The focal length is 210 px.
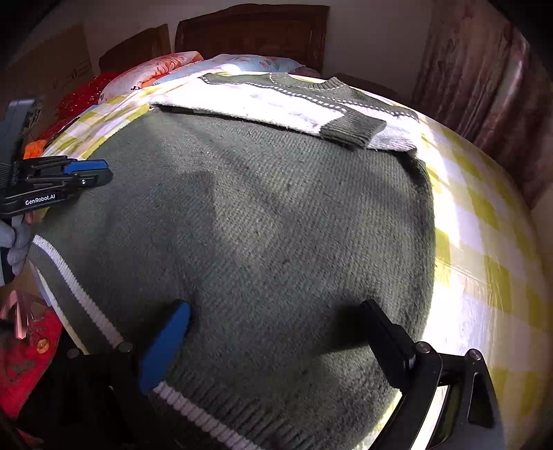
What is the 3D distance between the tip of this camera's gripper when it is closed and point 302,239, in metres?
0.041

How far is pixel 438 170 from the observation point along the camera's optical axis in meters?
0.210

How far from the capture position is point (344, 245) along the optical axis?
0.128m

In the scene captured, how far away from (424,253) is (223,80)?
1.474 feet

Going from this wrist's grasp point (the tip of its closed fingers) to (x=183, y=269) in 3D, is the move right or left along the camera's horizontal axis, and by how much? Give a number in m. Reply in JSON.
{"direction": "left", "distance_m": 0.056}

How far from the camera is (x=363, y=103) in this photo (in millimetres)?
263

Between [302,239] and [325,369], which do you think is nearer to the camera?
[325,369]

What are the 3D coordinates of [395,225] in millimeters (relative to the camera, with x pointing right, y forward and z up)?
(89, 139, 12)

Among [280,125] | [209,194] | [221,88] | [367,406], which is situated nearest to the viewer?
[367,406]

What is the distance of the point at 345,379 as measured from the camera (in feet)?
0.288

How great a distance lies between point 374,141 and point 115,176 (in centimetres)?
27.4

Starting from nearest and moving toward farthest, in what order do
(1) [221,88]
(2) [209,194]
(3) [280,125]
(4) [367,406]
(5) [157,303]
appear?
(4) [367,406], (5) [157,303], (2) [209,194], (3) [280,125], (1) [221,88]

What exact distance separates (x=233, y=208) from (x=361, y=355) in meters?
0.120

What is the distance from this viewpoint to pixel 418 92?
3.082 ft

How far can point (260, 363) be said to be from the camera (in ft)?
0.304

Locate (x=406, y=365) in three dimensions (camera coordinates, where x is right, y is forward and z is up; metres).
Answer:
(0.052, 0.061, -0.048)

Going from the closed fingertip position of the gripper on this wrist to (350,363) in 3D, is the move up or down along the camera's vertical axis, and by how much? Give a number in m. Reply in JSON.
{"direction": "down", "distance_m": 0.027}

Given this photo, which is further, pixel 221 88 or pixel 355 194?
pixel 221 88

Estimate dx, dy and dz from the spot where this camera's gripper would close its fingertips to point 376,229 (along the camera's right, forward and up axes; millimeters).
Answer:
(70, 7, 45)

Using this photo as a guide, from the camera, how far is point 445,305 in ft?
0.377

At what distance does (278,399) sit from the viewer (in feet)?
0.272

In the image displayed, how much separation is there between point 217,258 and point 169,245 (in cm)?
3.5

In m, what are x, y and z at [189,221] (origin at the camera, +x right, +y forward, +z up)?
(-0.057, 0.134, 0.014)

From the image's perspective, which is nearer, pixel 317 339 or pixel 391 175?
pixel 317 339

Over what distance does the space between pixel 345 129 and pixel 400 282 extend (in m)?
0.160

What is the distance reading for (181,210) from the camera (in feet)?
0.456

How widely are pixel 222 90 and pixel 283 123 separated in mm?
157
